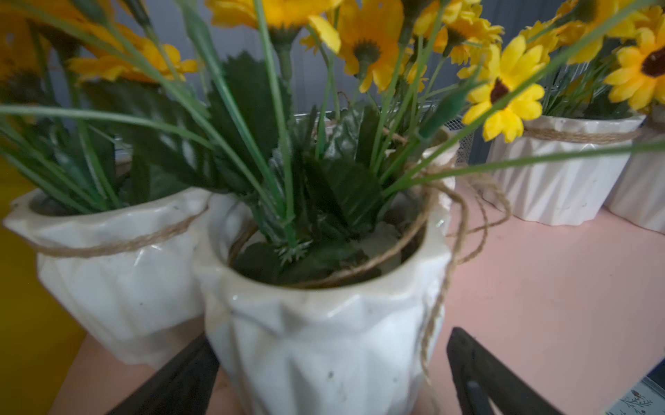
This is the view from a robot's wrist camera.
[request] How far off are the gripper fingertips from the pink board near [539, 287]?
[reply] I'd put it at 5.5 in.
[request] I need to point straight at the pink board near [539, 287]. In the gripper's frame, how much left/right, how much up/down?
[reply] You'd move 5.2 in right and 0.8 in down.
